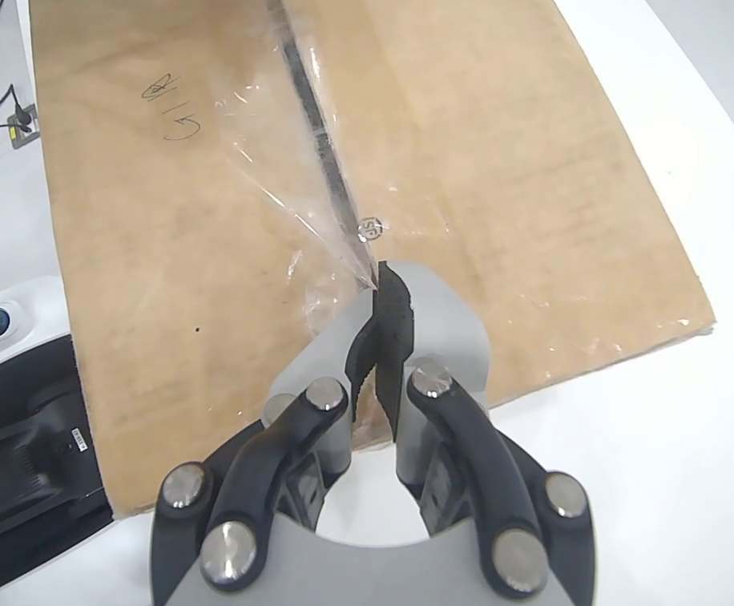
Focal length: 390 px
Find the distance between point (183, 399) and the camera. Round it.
14 cm
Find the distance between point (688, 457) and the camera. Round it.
28 cm
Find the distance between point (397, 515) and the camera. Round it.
29 cm
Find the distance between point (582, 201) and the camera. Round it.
14 cm
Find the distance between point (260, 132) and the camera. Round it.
16 cm
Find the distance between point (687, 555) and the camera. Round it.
27 cm
